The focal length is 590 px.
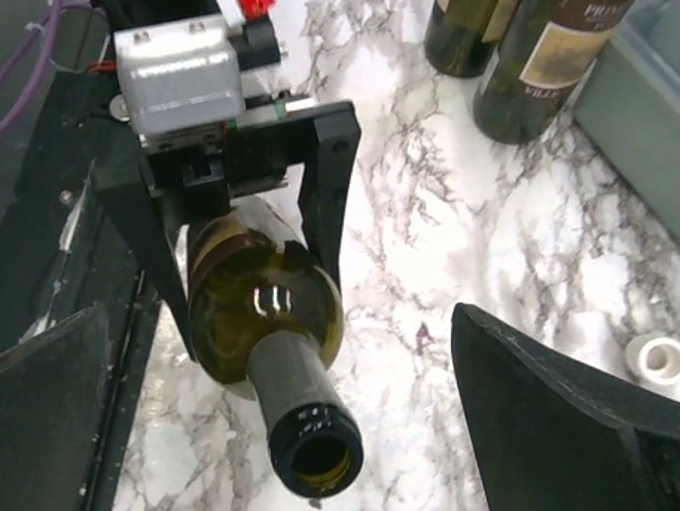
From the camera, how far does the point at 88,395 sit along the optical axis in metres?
0.13

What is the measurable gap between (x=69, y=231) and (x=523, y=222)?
38.8 cm

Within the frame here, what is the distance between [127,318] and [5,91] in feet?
0.86

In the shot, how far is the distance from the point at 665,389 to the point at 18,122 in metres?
0.57

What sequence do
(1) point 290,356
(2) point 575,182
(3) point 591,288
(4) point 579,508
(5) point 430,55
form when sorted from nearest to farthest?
1. (4) point 579,508
2. (1) point 290,356
3. (3) point 591,288
4. (2) point 575,182
5. (5) point 430,55

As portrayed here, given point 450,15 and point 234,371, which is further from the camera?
point 450,15

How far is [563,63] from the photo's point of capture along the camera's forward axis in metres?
0.44

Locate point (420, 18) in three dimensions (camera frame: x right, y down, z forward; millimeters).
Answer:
(83, -245, 604)

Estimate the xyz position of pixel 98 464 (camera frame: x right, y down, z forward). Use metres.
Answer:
(-0.173, 0.150, 0.408)

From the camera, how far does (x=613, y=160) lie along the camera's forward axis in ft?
1.76

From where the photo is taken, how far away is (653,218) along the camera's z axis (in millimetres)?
528

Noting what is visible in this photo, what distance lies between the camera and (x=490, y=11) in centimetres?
49.9

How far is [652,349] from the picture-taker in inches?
16.91

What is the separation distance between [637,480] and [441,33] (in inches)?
20.77

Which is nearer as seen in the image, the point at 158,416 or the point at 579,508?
the point at 579,508

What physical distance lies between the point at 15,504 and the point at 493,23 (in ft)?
1.69

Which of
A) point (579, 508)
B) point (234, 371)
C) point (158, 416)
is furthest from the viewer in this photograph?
point (158, 416)

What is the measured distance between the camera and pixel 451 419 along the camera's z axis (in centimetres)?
44.3

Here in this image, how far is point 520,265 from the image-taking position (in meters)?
0.50

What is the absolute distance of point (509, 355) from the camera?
0.11m

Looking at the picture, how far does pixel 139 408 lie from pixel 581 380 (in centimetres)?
39.0

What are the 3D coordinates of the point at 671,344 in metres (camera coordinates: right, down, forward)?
(0.232, 0.062, 0.422)

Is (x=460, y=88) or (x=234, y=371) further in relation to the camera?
(x=460, y=88)
